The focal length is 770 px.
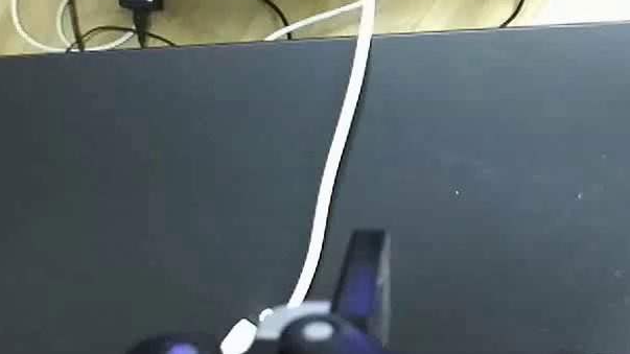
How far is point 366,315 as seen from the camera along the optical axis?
0.13 metres

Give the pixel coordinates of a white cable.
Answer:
(333, 154)

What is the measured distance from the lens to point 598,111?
57.2 cm

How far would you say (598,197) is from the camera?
583mm

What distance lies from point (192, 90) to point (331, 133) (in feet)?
0.38

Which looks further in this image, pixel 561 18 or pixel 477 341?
pixel 561 18

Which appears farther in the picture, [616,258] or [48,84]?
[48,84]

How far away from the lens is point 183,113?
650 millimetres

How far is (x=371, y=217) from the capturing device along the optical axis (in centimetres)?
62.9

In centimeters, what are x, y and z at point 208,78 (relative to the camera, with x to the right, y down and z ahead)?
(-8.3, -7.9, 64.0)

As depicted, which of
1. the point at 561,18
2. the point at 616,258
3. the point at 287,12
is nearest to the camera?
the point at 616,258

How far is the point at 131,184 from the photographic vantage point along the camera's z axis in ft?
2.20

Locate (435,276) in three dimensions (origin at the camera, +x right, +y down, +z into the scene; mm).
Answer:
(99, 82, 626)

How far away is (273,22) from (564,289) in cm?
119.5

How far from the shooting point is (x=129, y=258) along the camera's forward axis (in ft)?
2.24

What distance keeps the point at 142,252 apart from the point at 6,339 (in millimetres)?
151

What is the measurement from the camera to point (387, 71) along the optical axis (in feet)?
1.99

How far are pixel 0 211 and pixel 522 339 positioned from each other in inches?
17.77
